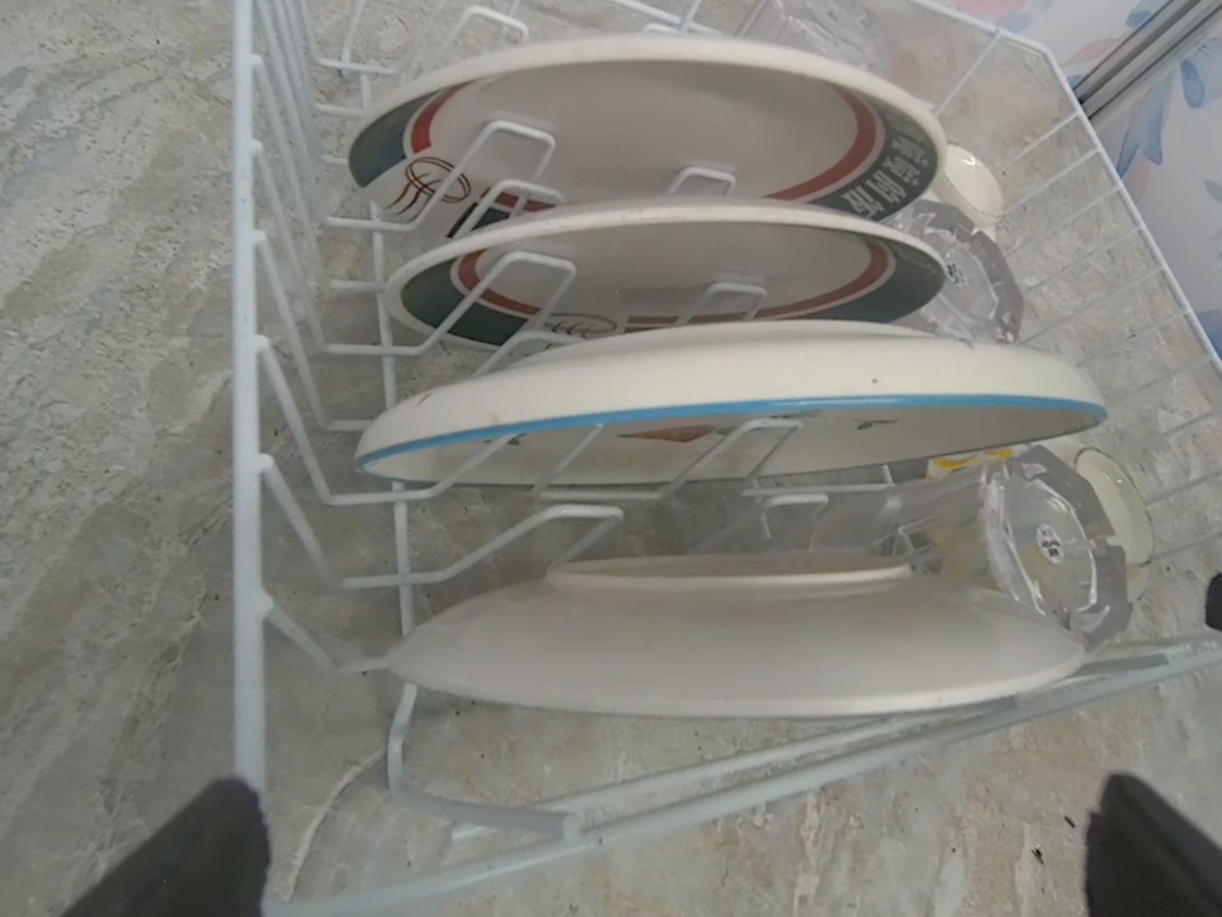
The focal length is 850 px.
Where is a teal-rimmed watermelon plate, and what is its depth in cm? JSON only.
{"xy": [730, 400], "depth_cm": 15.3}
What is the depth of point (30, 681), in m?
0.222
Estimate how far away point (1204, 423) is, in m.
0.653
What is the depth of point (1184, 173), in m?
0.831
